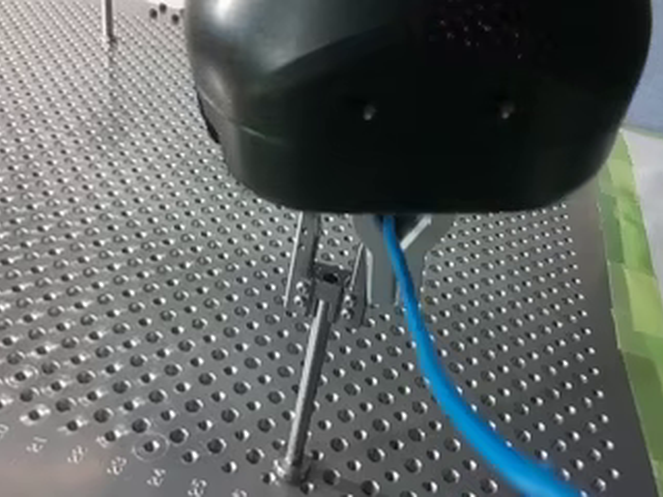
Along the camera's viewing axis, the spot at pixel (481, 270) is 0.482 m out.
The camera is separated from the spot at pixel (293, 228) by 0.487 m.
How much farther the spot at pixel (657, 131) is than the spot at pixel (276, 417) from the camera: 0.487 m.
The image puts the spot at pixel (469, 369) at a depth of 0.391 m.
